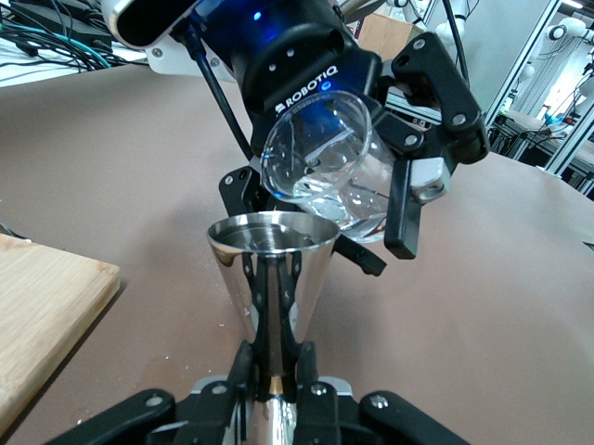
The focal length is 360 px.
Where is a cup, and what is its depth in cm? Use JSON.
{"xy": [327, 161], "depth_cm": 16.3}
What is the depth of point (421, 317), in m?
0.324
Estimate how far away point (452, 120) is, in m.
0.172
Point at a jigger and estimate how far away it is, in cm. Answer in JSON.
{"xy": [273, 255], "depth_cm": 10.6}
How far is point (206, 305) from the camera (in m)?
0.259
